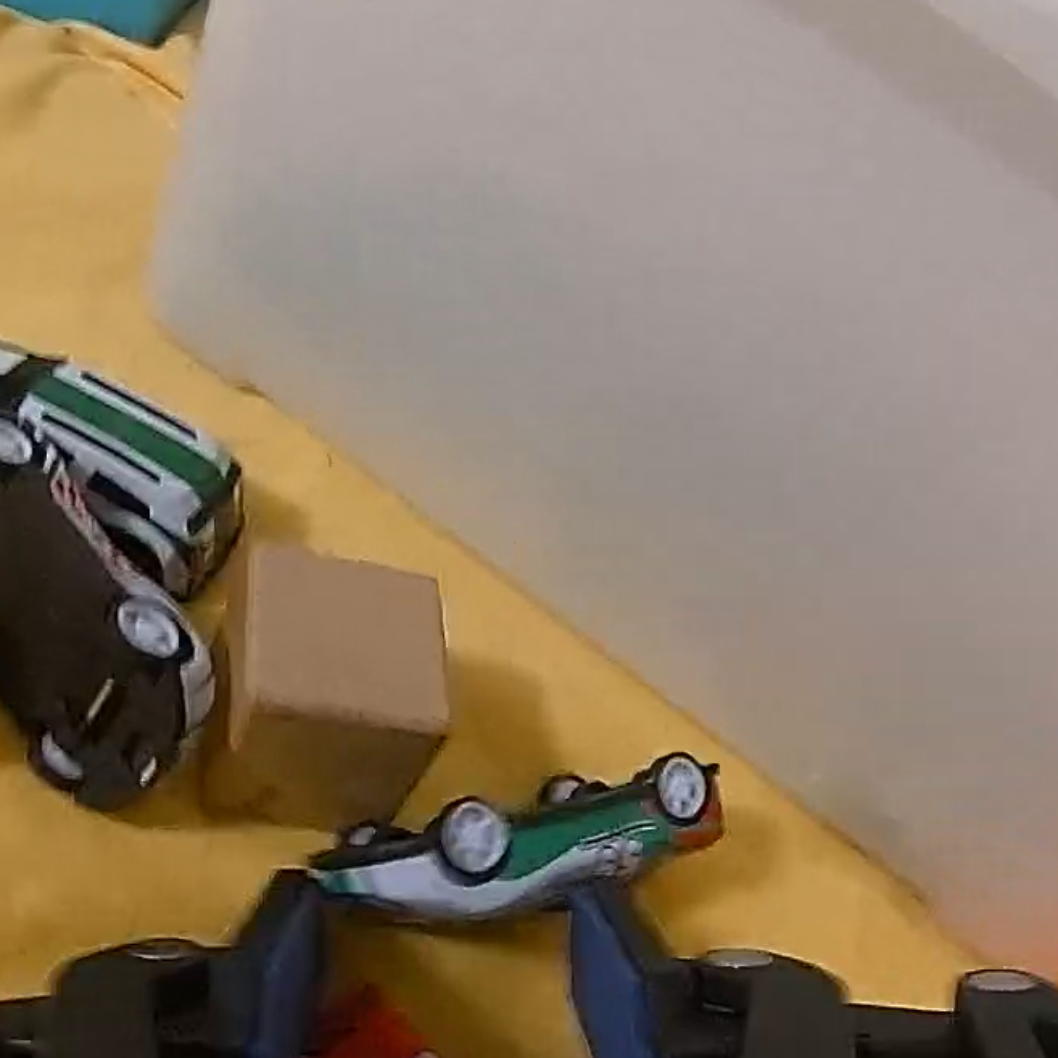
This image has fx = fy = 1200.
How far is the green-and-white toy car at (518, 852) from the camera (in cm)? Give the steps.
Physical size ≈ 1.4 cm
Endpoints: (509, 810), (532, 912)
Apparent size = √((532 − 509)² + (912 − 810)²) = 105 px
Distance = focal length × physical size ÷ apparent size = 1200 × 1.4 ÷ 105 = 16.0 cm
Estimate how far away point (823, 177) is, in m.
0.146
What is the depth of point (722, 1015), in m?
0.100
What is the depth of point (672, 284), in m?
0.169
